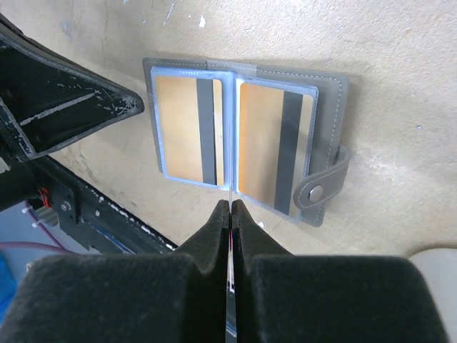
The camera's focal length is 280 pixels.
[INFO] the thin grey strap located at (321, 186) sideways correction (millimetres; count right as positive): 47
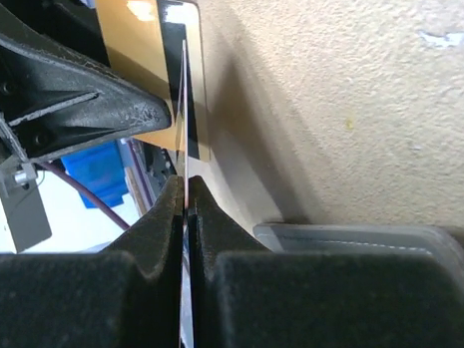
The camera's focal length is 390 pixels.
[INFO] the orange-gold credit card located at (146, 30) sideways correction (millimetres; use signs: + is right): -17
